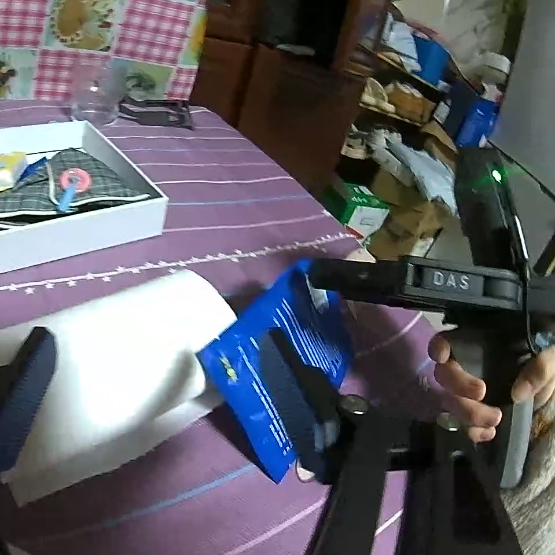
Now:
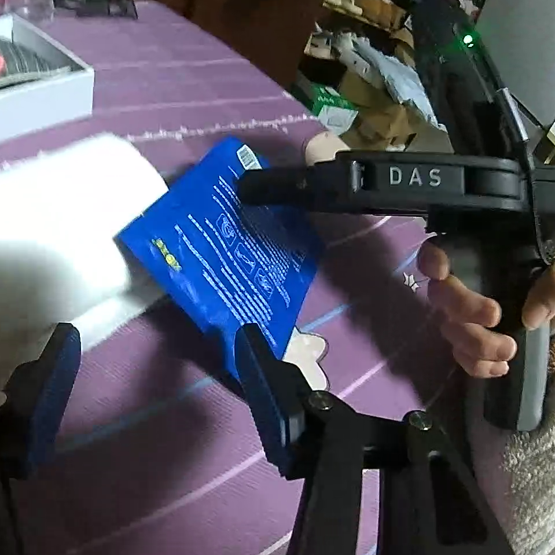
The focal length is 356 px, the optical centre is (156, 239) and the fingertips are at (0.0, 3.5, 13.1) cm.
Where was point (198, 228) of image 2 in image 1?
[255, 347]
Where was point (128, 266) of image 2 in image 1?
[200, 377]
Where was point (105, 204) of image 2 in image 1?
[182, 325]
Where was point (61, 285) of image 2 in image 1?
[156, 392]
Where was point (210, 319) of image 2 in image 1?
[252, 417]
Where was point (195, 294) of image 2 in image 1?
[245, 399]
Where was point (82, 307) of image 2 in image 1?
[165, 408]
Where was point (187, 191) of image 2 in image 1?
[252, 317]
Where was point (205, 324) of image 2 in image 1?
[249, 422]
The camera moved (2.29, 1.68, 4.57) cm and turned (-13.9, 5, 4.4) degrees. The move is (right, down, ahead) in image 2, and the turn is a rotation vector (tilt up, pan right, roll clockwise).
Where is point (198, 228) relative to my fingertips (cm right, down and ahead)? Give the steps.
In image 1: (255, 347)
Lens distortion: too large to triangulate
Depth by eye ≈ 14.6 cm
Right of the camera = (x - centre x) · depth / focal length = (198 - 156) · 14.6 / 356 = 1.7 cm
Down from the camera = (y - centre y) · depth / focal length = (228 - 239) · 14.6 / 356 = -0.5 cm
Offset = (right, down, depth) - fingertips = (1.7, -0.5, 14.6) - (0.0, 3.5, 13.1) = (1.7, -4.0, 1.5) cm
Would closing now pinch that exact spot? no
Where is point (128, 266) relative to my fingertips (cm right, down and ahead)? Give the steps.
In image 1: (200, 377)
Lens distortion: too large to triangulate
Depth by eye ≈ 13.5 cm
Right of the camera = (x - centre x) · depth / focal length = (128 - 156) · 13.5 / 356 = -1.1 cm
Down from the camera = (y - centre y) · depth / focal length = (266 - 239) · 13.5 / 356 = 1.0 cm
Offset = (right, down, depth) - fingertips = (-1.1, 1.0, 13.5) - (0.0, 3.5, 13.1) = (-1.1, -2.5, 0.4) cm
Would closing now pinch that exact spot? no
